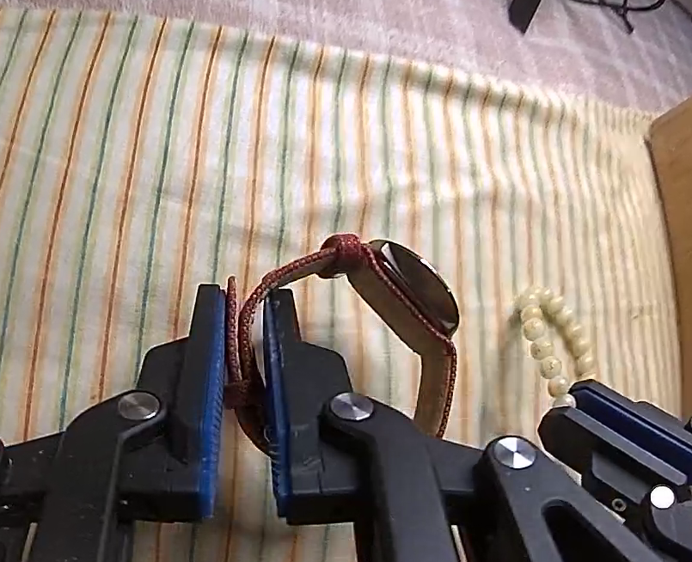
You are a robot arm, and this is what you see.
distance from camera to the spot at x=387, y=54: 7.9 inches
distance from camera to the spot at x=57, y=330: 4.9 inches
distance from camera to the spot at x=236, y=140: 6.3 inches
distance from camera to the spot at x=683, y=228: 9.4 inches
